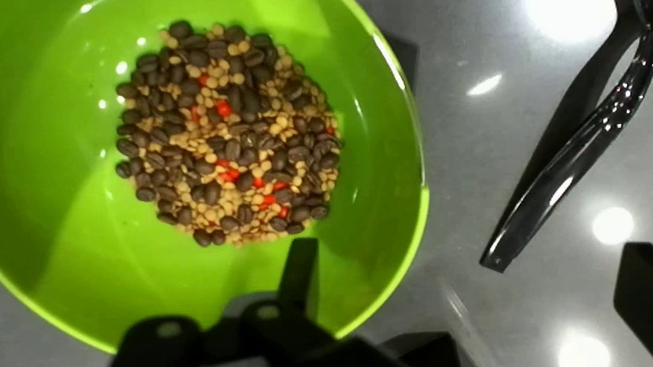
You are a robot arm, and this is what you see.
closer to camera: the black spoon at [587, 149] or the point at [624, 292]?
Closer: the point at [624, 292]
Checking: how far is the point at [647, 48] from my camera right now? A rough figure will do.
Somewhere near 26 cm.
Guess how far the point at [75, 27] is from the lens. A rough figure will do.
Roughly 26 cm.
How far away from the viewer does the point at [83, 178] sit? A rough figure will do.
Roughly 29 cm from the viewpoint.
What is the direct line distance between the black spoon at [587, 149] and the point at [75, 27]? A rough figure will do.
Estimated: 25 cm.
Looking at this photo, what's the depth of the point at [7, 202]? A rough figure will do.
25 cm.
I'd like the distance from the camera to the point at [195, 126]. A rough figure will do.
Approximately 29 cm.
